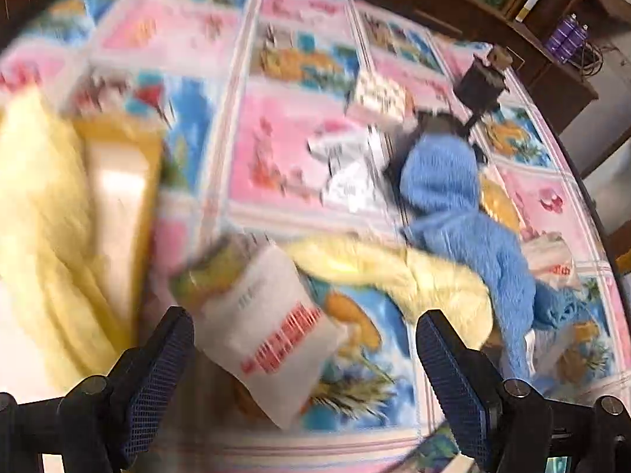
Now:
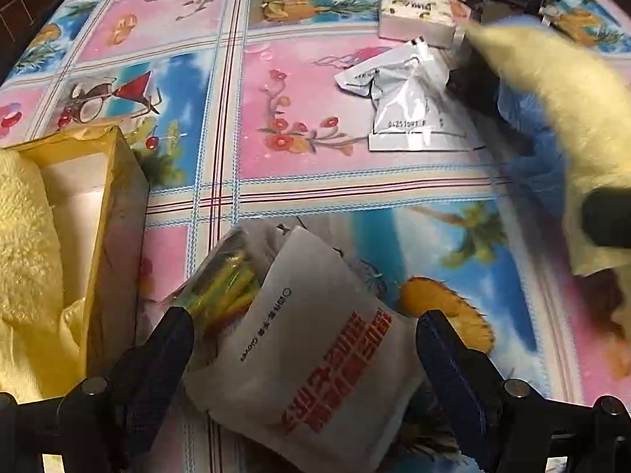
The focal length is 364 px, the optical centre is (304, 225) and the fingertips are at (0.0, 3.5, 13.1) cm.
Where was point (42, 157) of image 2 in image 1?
[85, 134]
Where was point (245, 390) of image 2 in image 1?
[227, 338]
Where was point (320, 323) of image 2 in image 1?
[278, 306]
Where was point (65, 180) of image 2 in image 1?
[94, 158]
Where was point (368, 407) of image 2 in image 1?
[301, 365]
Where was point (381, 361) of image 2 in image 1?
[311, 337]
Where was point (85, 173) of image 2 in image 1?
[117, 158]
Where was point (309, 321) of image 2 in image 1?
[271, 303]
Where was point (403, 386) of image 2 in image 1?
[323, 356]
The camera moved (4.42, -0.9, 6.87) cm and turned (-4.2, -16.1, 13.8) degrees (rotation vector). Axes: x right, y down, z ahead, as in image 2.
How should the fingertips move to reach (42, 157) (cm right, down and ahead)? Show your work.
In image 1: (85, 134)
Lens distortion: too large to triangulate
Depth by eye ~ 14.3 cm
Right of the camera ~ -12.9 cm
Down from the camera ~ -3.4 cm
Offset = (right, down, depth) - fingertips = (-12.9, -3.4, 14.3) - (0.0, 3.5, 13.1) = (-12.9, -6.9, 1.2) cm
Between the fingers? no
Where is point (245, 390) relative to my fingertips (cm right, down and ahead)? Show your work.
In image 1: (227, 338)
Lens distortion: significant, but it mostly cancels in the depth
Without the rotation = (227, 338) rotated by (4.2, 16.1, -13.8) degrees = (355, 311)
Shift in x = 355 - 245 = 110 px
Pixels from centre = 355 - 304 = 51 px
Depth = (focal length * move right - pixels from centre * move ahead) / shift = (364 * 4.42 - 51 * 6.87) / 110 = (1608.88 - 350.37) / 110 = 1258.51 / 110 = 11.4 cm
Right of the camera ~ -2.0 cm
Down from the camera ~ 5.7 cm
Offset = (right, down, depth) - fingertips = (-2.0, 5.7, 11.4) - (0.0, 3.5, 13.1) = (-2.0, 2.2, -1.7) cm
Between the fingers? maybe
